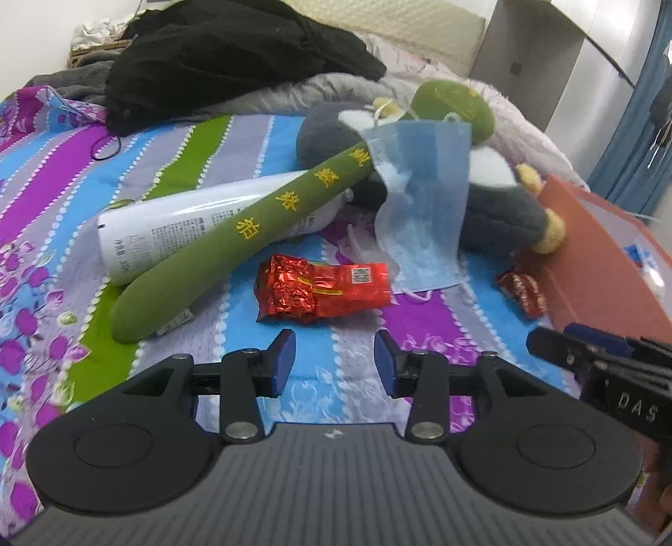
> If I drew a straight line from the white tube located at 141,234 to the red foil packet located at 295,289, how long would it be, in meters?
0.120 meters
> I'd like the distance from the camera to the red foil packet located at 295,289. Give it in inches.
8.9 inches
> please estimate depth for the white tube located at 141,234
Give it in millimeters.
191 millimeters
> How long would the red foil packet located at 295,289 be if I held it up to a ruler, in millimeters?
103 millimeters
